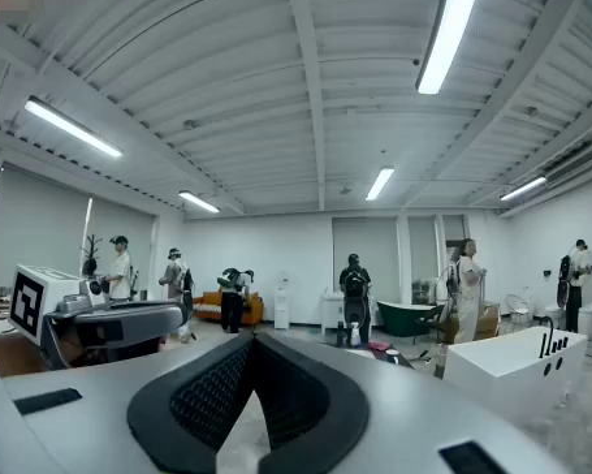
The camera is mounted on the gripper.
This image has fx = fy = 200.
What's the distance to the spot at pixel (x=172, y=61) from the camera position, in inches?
Maybe 40.8 inches.
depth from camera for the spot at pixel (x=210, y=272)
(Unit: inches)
Looks like 184.4 inches.
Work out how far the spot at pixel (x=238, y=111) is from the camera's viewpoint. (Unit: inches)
Looks like 68.5 inches.
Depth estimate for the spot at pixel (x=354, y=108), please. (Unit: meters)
The spot at pixel (x=354, y=108) sits about 1.819 meters away.
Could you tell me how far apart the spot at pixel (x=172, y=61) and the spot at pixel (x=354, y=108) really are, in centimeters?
Around 173.4 centimeters, point to point.
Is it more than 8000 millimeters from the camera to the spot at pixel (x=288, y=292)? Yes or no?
no
